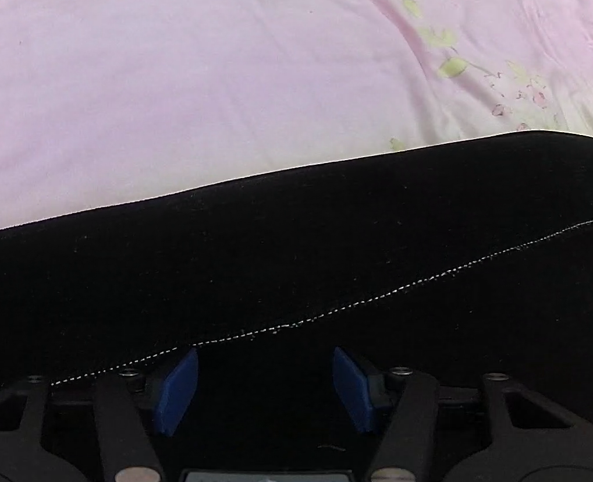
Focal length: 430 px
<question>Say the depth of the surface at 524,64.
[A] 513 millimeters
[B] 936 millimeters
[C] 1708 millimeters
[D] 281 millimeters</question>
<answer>[D] 281 millimeters</answer>
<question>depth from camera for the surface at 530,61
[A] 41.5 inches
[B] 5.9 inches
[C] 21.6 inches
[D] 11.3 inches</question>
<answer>[D] 11.3 inches</answer>
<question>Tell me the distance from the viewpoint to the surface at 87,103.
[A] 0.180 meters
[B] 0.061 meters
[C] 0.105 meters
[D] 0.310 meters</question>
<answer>[A] 0.180 meters</answer>
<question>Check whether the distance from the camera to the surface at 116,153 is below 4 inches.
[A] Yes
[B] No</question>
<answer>[B] No</answer>
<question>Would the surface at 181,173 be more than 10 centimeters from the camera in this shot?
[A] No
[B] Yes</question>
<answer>[B] Yes</answer>
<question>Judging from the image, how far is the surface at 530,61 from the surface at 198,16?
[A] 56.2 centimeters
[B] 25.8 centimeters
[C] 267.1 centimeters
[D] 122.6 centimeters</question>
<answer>[B] 25.8 centimeters</answer>
